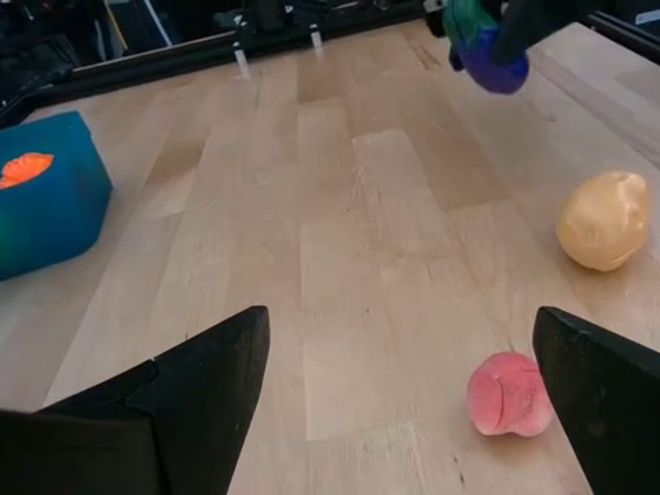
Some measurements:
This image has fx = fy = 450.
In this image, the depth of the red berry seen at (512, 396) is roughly 6.3 in.
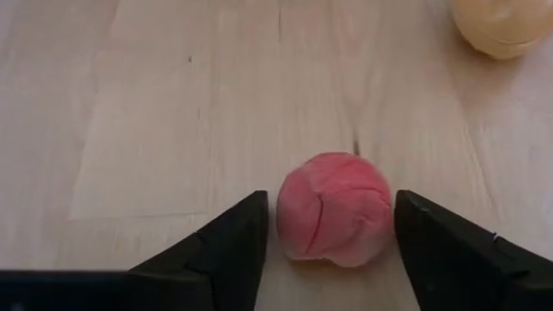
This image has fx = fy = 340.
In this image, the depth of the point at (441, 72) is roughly 5.2 in.
